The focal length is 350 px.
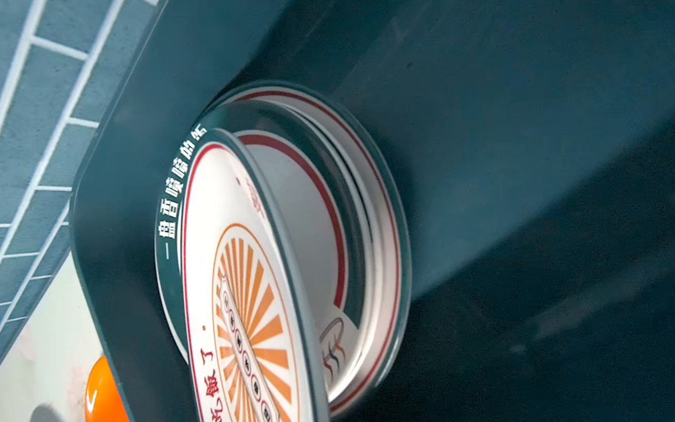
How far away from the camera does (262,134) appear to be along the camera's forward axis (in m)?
0.19

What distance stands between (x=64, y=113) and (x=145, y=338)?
0.20 metres

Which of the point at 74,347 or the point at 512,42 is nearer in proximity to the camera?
the point at 512,42

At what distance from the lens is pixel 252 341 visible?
156 mm

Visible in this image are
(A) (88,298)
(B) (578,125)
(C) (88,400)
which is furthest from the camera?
(C) (88,400)

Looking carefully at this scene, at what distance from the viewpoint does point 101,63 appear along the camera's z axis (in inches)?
11.11

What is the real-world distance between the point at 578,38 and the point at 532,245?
82 mm

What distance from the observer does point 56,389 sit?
0.42 meters

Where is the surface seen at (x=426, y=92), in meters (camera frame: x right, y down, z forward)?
(0.045, -0.056, 0.189)

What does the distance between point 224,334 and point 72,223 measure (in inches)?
5.72

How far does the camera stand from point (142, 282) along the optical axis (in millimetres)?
251

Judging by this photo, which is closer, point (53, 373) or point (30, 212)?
point (30, 212)

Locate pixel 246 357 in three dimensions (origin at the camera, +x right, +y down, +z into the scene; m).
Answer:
(-0.045, 0.067, 0.162)

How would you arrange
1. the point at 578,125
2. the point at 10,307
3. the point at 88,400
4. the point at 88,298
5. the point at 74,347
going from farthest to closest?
the point at 10,307 → the point at 74,347 → the point at 88,400 → the point at 88,298 → the point at 578,125

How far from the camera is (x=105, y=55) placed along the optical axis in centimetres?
28.0

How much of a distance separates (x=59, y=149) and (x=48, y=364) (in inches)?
11.80

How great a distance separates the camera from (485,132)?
17.4 centimetres

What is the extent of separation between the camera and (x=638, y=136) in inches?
5.75

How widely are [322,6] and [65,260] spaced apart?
0.46 meters

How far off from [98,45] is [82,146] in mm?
107

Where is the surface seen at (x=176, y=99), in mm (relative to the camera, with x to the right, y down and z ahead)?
(-104, -66, 225)

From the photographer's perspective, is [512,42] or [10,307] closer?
[512,42]

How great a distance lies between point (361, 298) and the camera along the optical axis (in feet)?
0.55
